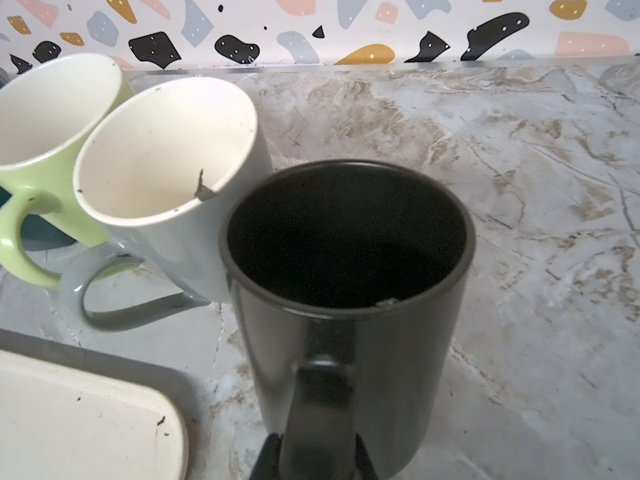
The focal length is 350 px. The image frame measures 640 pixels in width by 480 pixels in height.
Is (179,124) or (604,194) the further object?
(604,194)

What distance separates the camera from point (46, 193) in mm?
165

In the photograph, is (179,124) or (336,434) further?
(179,124)

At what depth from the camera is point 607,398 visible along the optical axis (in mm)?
166

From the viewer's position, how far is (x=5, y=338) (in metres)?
0.230

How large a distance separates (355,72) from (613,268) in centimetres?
24.2

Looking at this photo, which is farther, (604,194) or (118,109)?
(604,194)

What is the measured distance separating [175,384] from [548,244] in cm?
23.3

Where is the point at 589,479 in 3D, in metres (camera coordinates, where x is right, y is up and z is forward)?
(0.117, -0.098, 0.152)

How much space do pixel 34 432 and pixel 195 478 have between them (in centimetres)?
10.2

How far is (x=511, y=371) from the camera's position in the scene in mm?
178

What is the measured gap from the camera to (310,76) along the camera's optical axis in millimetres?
331

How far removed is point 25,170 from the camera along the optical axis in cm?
15.4

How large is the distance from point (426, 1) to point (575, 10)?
11.9cm

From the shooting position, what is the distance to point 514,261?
0.209 m

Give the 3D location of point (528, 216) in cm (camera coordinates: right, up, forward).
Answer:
(13.0, 1.4, 22.3)

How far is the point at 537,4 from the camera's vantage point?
0.976 feet
